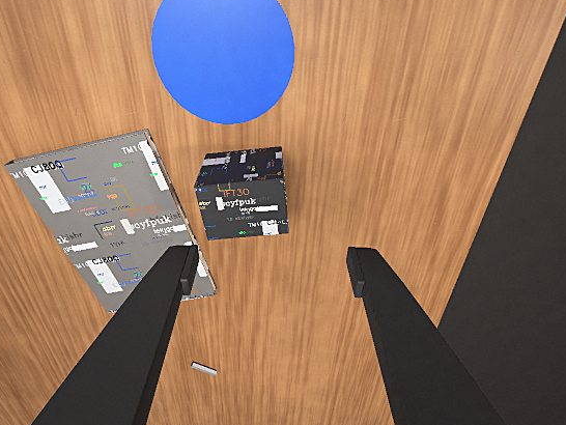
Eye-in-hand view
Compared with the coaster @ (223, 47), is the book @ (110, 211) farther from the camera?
yes
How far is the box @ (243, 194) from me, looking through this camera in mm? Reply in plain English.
The depth is 250 mm.
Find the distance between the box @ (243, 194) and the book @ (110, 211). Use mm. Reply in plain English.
The distance is about 135 mm.
